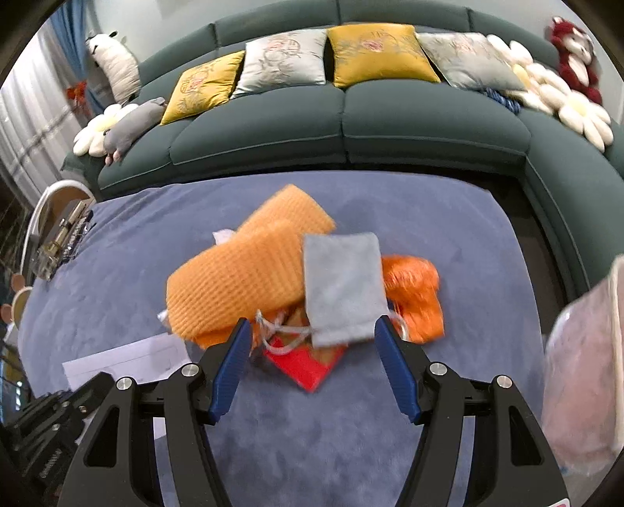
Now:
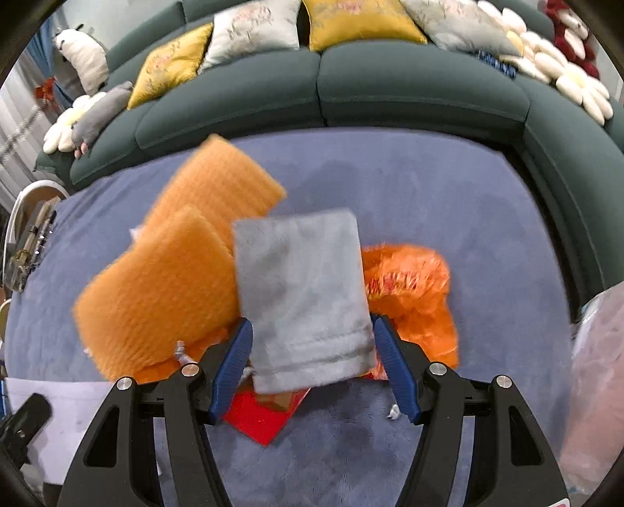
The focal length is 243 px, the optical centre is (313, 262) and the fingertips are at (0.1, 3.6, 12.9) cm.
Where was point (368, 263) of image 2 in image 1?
[385, 266]
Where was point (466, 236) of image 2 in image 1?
[455, 252]
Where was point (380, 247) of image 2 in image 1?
[392, 257]
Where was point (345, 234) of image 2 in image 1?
[371, 248]
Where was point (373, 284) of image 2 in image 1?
[389, 280]
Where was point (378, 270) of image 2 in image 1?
[391, 270]
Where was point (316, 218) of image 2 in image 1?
[352, 237]
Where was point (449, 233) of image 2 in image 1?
[443, 250]
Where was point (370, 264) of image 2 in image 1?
[386, 266]
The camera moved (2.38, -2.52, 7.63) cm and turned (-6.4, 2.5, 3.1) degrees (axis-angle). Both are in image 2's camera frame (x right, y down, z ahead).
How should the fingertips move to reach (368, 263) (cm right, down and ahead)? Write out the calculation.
Same point in image 1: (385, 266)
Lens distortion: small
Without the rotation = (385, 266) rotated by (6.4, -2.5, -3.1) degrees = (373, 235)
Parallax in y = 235 − 263 = -28 px
Pixels from centre = 235 − 262 = -27 px
Depth = (focal length × move down − pixels from centre × move ahead) / parallax = (243 × (-2.52) − (-27) × 7.63) / (-28) = (-612.36 − (-206.01)) / (-28) = -406.35 / (-28) = 14.5 cm
Right of the camera = (x − centre x) × depth / focal length = (368 − 313) × 14.5 / 243 = 3.3 cm
Down from the camera = (y − centre y) × depth / focal length = (263 − 262) × 14.5 / 243 = 0.1 cm
From the fingertips = (right, down, depth) − fingertips = (3.3, 0.1, 14.5) − (0.1, 3.6, 12.9) = (3.2, -3.5, 1.6) cm
Between the fingers? no
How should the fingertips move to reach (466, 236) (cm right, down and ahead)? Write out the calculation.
Same point in image 1: (455, 252)
Lens distortion: large, but it has little effect on this depth
Without the rotation = (455, 252) rotated by (6.4, -2.5, -3.1) degrees = (441, 218)
Parallax in x = 441 − 466 = -25 px
Pixels from centre = 441 − 313 = 128 px
Depth = (focal length × move right − pixels from centre × move ahead) / parallax = (243 × 2.38 − 128 × 7.63) / (-25) = (578.34 − 976.64) / (-25) = -398.3 / (-25) = 15.9 cm
Right of the camera ≈ 11.7 cm
Down from the camera ≈ -2.1 cm
From the fingertips = (right, down, depth) − fingertips = (11.7, -2.1, 15.9) − (0.1, 3.6, 12.9) = (11.6, -5.7, 3.0) cm
Between the fingers? no
